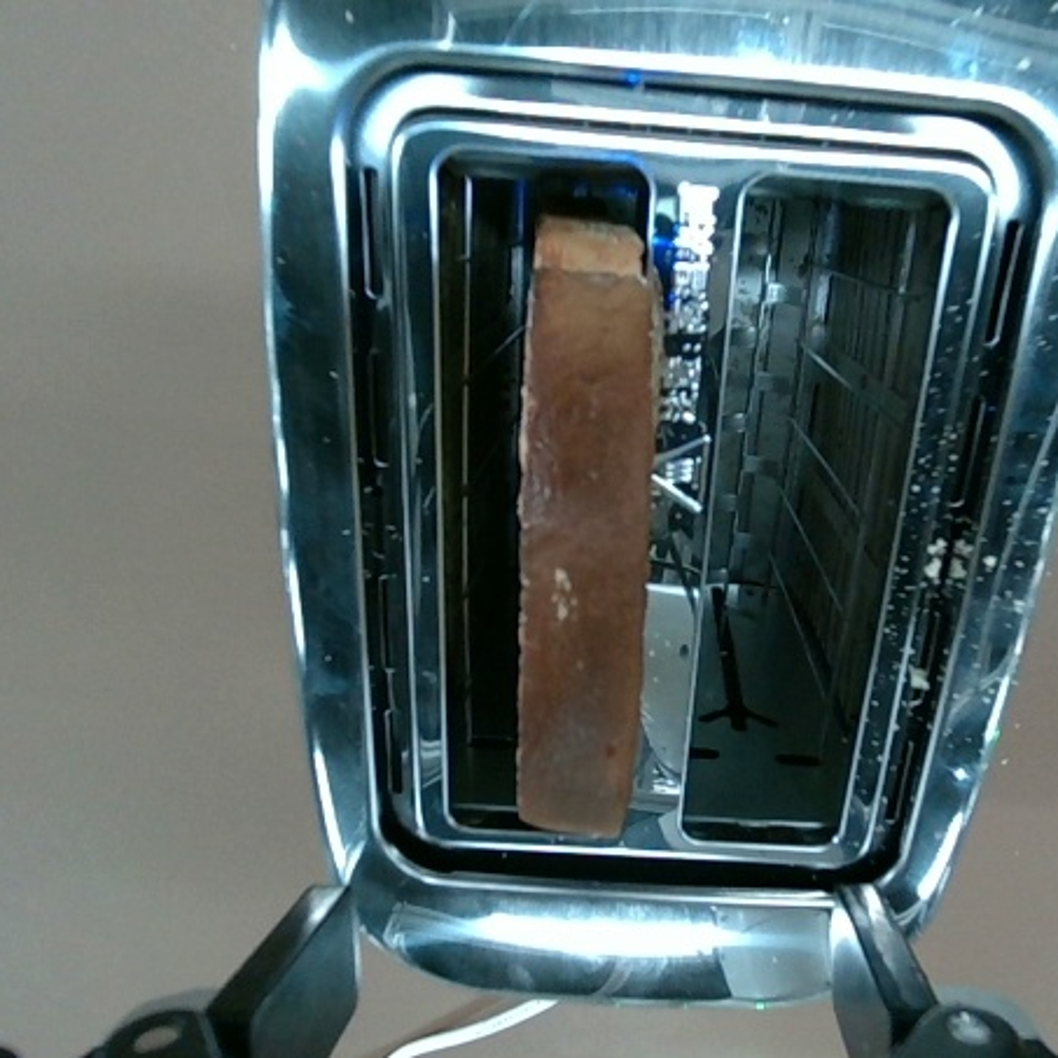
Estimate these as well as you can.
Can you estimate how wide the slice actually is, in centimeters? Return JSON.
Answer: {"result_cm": 1.8}
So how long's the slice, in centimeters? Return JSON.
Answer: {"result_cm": 10.5}
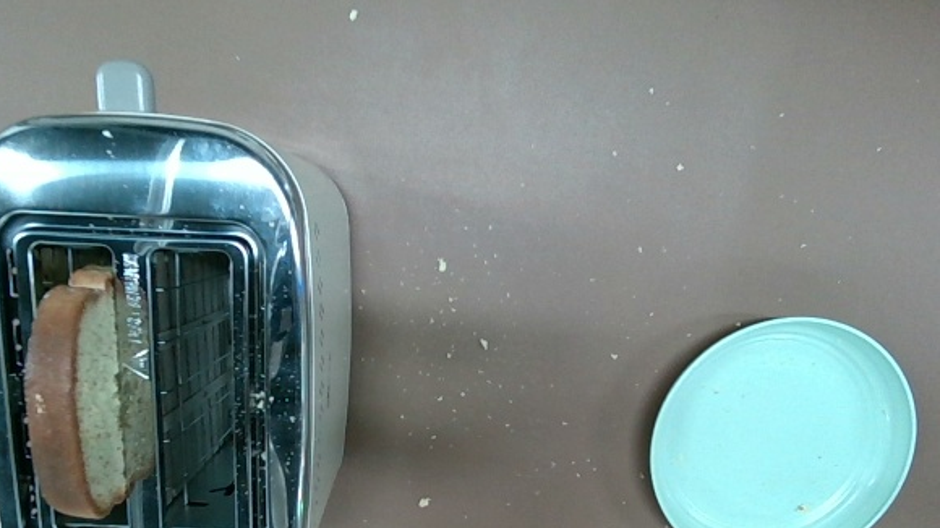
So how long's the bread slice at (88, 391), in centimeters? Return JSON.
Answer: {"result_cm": 10.5}
